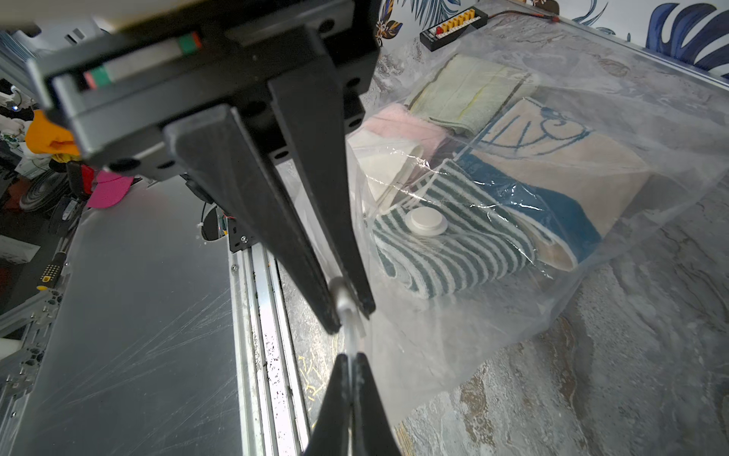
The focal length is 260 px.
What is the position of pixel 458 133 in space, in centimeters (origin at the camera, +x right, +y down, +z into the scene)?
(19.2, -15.6, 47.3)

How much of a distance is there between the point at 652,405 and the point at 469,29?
720 millimetres

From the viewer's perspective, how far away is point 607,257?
31.3 cm

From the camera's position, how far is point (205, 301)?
1.458 ft

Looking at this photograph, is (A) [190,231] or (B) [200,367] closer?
(B) [200,367]

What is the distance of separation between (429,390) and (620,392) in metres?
0.185

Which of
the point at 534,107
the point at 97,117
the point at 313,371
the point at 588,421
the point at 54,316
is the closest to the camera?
the point at 97,117

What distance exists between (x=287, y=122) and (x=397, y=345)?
31.5 cm

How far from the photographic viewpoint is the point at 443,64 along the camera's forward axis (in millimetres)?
592

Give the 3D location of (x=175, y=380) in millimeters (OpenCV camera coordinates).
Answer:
(-272, 222, 388)

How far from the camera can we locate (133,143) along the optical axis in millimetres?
69

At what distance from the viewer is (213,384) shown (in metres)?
0.370

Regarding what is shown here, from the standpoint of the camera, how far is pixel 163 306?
0.465 m

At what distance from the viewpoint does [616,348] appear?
0.271 meters

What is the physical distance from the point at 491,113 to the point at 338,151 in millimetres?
493

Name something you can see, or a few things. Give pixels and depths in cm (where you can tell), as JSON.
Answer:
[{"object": "green-striped towel", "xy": [453, 252]}, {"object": "vacuum bag", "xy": [553, 277], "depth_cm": 31.8}]

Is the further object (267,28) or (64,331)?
(64,331)

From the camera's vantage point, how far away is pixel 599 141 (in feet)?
1.266
